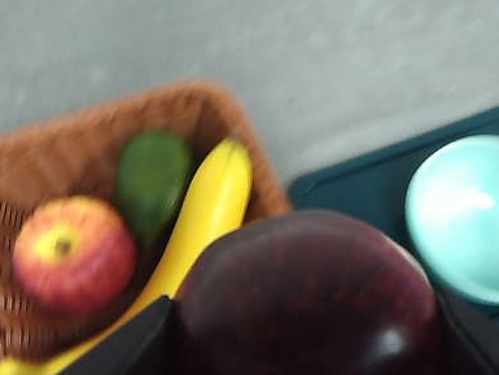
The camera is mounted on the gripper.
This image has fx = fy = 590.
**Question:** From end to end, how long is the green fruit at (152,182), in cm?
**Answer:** About 7.0 cm

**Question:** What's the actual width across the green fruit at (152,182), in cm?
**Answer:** About 4.5 cm

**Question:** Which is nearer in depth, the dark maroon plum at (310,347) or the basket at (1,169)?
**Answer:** The dark maroon plum

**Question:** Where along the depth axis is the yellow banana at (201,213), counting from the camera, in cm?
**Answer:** About 37.6 cm

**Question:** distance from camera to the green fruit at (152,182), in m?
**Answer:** About 0.386 m

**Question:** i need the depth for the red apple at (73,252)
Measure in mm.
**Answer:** About 348 mm

